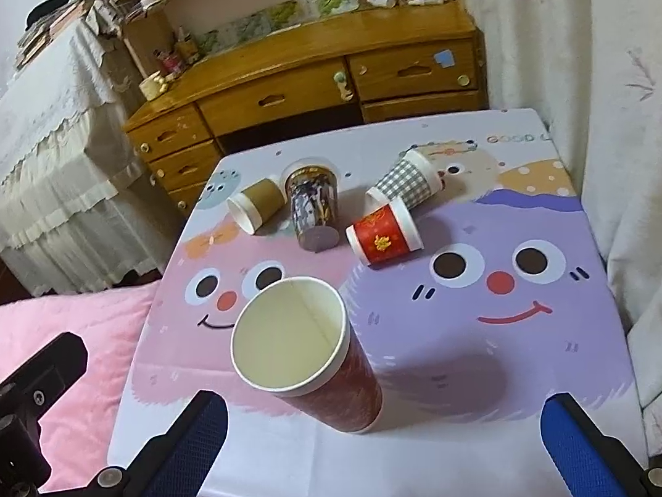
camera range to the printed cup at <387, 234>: 421 mm
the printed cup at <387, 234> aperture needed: 75 mm
